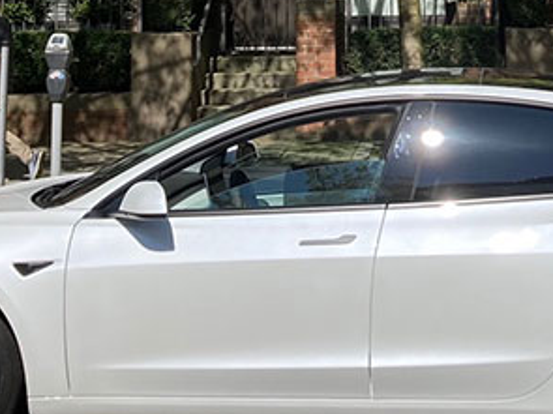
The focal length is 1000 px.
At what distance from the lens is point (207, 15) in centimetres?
1521

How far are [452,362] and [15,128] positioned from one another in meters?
11.6

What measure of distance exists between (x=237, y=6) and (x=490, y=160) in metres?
12.5

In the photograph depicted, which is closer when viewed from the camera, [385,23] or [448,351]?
[448,351]

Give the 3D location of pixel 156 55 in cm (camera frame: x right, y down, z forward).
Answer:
(-167, -213, 1425)

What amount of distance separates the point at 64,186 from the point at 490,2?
1123cm

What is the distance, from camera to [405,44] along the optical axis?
35.7 feet

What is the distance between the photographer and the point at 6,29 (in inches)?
407

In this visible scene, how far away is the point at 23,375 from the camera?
435 centimetres

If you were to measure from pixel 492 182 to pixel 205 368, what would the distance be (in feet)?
4.63

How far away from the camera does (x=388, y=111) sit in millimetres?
4288

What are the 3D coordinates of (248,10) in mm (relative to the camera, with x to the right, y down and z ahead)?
(-447, -3173, 16219)

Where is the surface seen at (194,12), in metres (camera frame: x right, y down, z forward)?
(-1.18, -2.82, 14.60)

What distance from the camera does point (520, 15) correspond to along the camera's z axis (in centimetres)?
1406

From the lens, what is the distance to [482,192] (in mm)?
4096

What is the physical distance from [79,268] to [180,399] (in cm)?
69

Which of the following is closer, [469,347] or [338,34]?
[469,347]

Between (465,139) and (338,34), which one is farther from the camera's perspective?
(338,34)

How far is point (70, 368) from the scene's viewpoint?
4.26 metres

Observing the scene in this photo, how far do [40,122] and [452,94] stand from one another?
1117 cm

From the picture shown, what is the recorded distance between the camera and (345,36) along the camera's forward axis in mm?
14498
